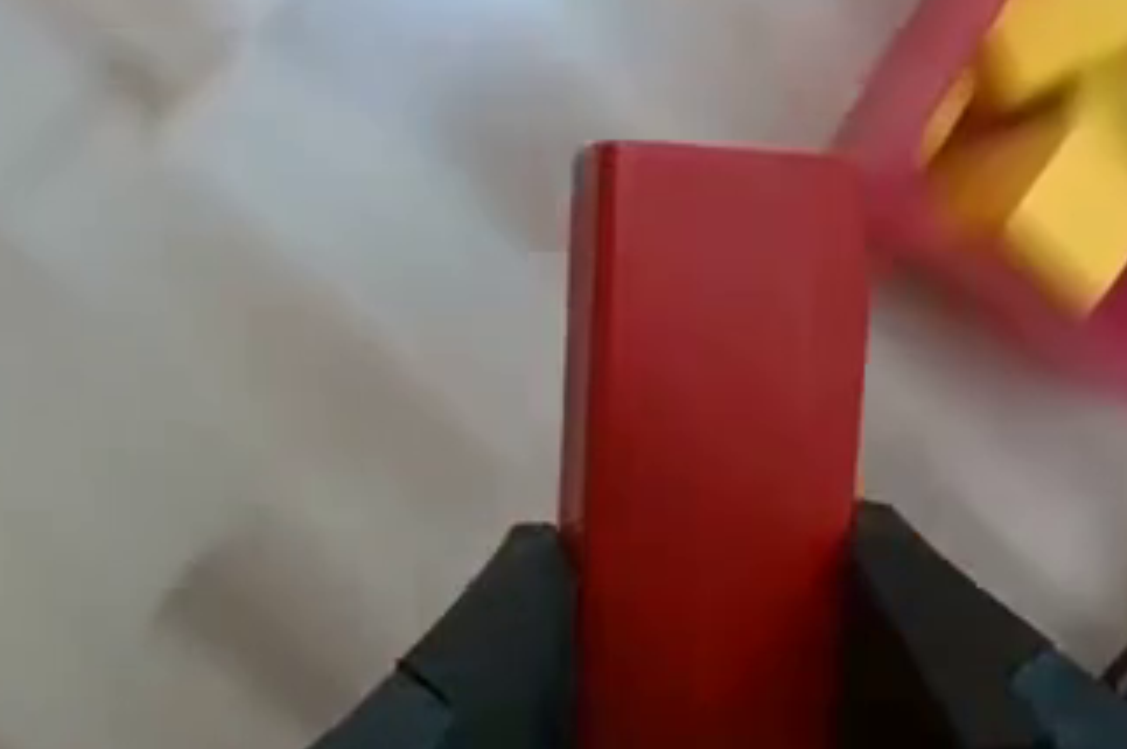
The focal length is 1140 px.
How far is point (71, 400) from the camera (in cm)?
27.5
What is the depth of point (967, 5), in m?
0.26
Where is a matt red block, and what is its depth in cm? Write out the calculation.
Location: (712, 554)
Endpoints: (576, 565), (835, 577)
Size in pixels = sqrt((835 - 576)**2 + (577 - 565)**2) = 259 px
True size ~ 2.2 cm
Depth = focal length * true size / size in pixels = 1140 * 2.2 / 259 = 9.7 cm
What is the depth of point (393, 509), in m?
0.29
